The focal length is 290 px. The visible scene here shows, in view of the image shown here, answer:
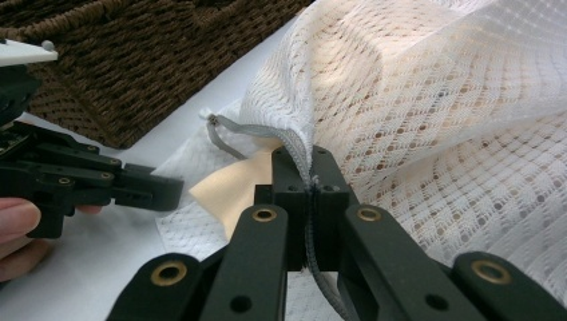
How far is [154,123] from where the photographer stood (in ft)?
1.005

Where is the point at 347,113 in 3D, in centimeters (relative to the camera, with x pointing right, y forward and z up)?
(3.8, 17.1, 2.8)

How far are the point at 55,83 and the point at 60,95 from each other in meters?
0.025

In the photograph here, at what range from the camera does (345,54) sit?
183 millimetres

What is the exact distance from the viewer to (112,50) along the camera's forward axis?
0.254 meters

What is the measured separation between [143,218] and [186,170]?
0.165 feet

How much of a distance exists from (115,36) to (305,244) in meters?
0.262

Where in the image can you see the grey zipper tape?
(233,127)

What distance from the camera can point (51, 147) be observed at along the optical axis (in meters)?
0.184

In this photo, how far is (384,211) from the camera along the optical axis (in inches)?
2.90

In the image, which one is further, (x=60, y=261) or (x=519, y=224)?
(x=60, y=261)

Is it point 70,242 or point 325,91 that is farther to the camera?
point 70,242

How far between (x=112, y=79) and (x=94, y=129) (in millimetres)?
57

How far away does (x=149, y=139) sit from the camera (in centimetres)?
29.5

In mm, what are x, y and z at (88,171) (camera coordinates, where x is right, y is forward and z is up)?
(-118, 175, -7)

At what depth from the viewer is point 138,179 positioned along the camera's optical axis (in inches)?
7.52

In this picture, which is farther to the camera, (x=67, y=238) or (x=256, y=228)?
(x=67, y=238)

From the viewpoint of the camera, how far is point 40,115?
1.214 ft
